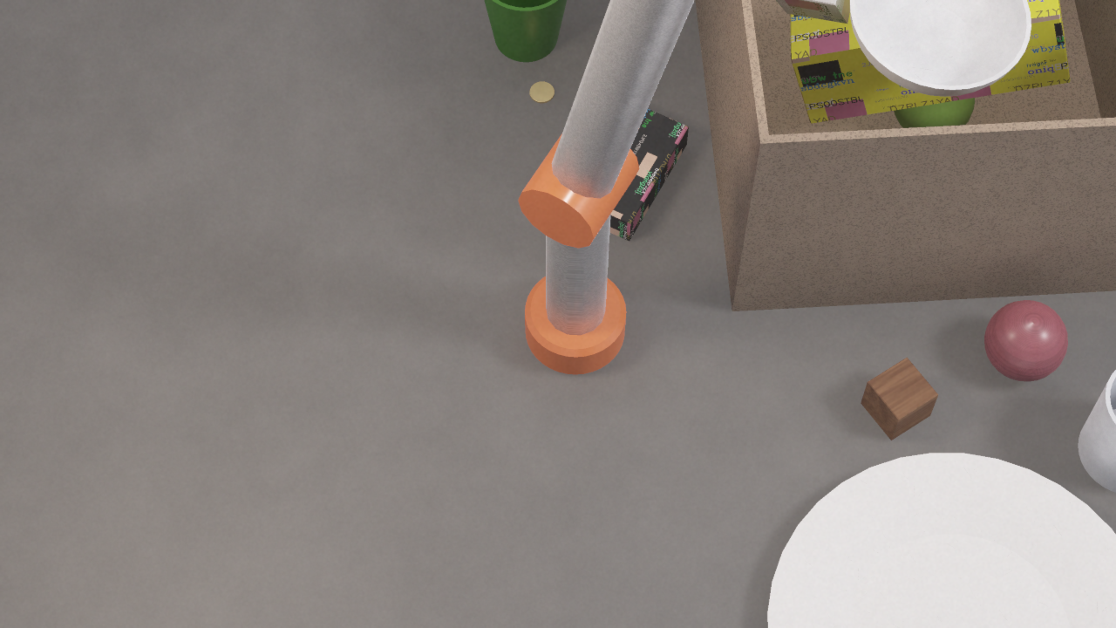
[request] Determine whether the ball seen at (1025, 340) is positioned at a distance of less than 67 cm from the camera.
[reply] No.
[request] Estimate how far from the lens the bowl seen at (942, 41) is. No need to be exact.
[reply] 139 cm.
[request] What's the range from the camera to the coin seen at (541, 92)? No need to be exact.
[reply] 155 cm.
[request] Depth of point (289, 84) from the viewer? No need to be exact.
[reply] 155 cm.
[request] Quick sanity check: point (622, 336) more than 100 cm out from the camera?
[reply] Yes.
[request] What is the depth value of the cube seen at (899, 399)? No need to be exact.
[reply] 139 cm.
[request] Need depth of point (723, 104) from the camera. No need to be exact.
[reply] 145 cm.
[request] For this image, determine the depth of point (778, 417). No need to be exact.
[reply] 142 cm.
